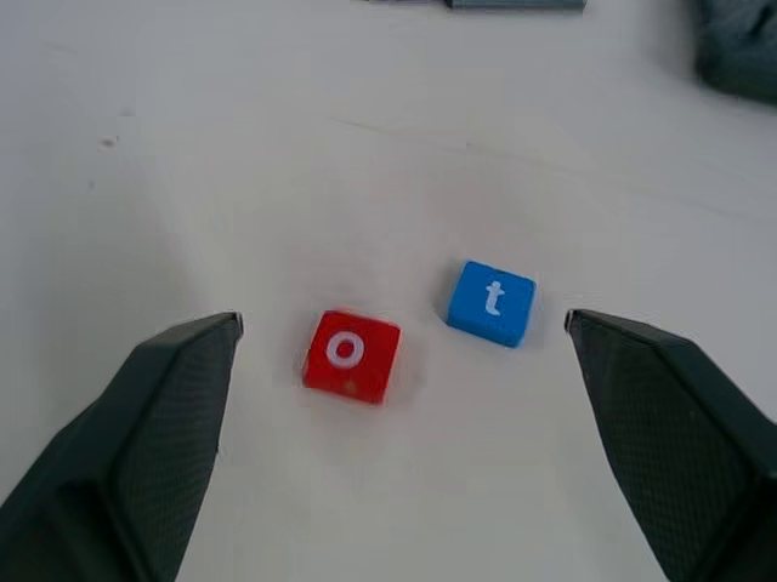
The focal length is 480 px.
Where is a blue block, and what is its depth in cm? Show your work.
Location: (489, 306)
Opposite edges: (454, 291), (527, 316)
Size in the image = √((527 − 454)² + (316 − 291)²) = 77 px
Real size ≈ 3.1 cm
Distance = focal length × real size / size in the image = 480 × 3.1 / 77 = 19.3 cm
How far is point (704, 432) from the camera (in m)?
0.06
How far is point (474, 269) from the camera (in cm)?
20.7
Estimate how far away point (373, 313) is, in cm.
20.4
